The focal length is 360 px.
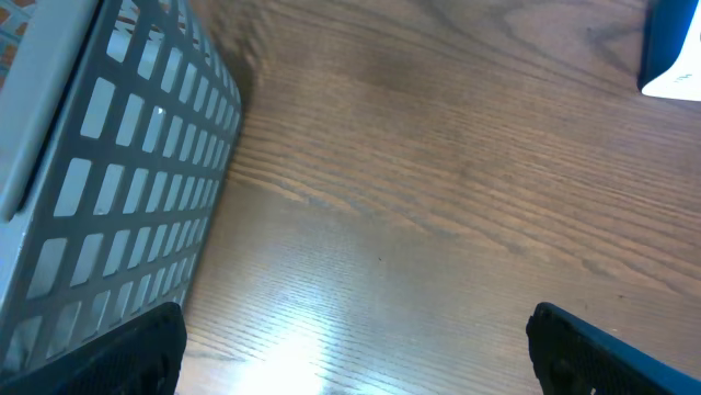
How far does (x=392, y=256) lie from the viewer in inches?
15.21

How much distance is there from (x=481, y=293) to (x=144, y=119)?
34.8cm

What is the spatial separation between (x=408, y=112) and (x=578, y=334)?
1.122 feet

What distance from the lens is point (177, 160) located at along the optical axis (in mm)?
252

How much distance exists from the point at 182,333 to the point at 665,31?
19.96 inches

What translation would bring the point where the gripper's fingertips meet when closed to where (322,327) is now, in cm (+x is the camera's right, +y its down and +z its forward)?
(-3.1, 10.6, 29.0)

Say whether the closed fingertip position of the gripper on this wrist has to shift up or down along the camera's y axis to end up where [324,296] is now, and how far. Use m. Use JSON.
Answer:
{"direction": "down", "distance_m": 0.073}

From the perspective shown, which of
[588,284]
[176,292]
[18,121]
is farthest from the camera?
[588,284]

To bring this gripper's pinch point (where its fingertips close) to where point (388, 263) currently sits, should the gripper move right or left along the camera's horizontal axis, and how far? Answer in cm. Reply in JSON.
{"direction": "right", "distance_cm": 4.0}

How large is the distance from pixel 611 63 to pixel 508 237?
225 millimetres

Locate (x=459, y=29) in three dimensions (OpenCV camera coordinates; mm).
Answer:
(120, -189, 395)

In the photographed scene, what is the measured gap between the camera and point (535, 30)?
0.392 metres

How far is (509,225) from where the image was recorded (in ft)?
1.261

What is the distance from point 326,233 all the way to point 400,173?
10.3 cm

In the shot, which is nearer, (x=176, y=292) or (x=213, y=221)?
(x=176, y=292)

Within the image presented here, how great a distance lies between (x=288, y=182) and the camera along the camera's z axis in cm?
39.2

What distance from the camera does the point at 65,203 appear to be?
15.5 centimetres

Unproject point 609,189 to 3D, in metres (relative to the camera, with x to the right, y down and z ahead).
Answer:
(0.280, -0.010, 0.383)

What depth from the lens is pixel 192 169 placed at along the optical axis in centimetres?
28.4

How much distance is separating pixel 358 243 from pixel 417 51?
22.2cm

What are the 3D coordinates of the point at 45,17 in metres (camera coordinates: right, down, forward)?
(-0.117, -0.069, 0.134)

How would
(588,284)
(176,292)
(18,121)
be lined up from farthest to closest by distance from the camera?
1. (588,284)
2. (176,292)
3. (18,121)

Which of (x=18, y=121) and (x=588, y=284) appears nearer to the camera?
(x=18, y=121)

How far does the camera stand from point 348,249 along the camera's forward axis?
38.8 centimetres

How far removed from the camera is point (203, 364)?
0.388 m

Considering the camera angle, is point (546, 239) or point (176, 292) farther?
point (546, 239)

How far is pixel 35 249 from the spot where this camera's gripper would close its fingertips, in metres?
0.137
